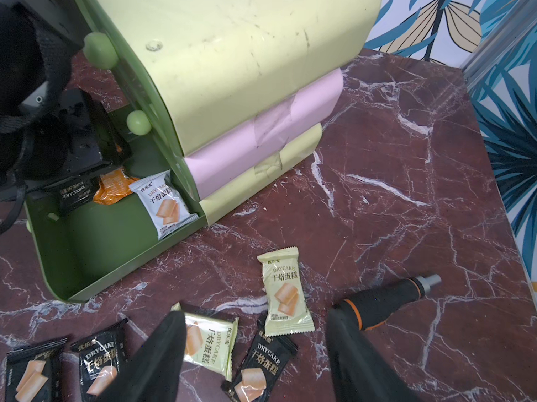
The lateral correction needed for the cream packet at (288, 319) is to the right.
Looking through the wrist camera, the vertical separation between the gripper's forward line and the black packet at (34, 361) is one hundred sixty-six millimetres down.
To be level with the cream packet at (288, 319), the gripper must still advance one hundred sixteen millimetres.
